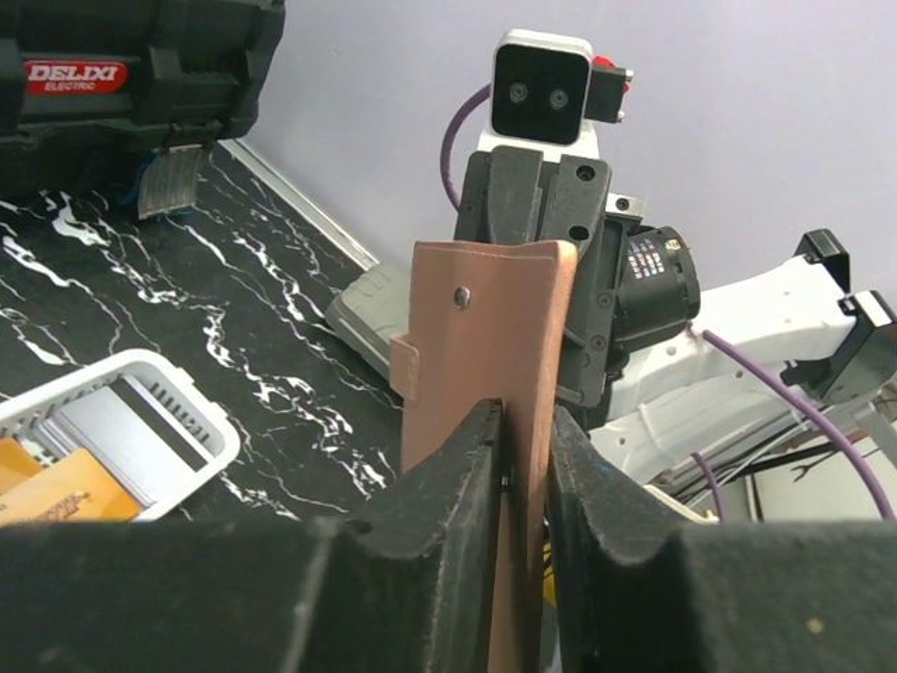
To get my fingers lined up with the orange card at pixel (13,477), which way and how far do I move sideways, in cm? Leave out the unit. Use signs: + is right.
-30.0
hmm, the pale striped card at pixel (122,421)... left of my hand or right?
left
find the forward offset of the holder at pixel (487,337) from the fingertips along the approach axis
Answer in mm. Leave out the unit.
11
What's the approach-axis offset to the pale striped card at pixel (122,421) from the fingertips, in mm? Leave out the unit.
139
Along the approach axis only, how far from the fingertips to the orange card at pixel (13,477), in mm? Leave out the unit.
81
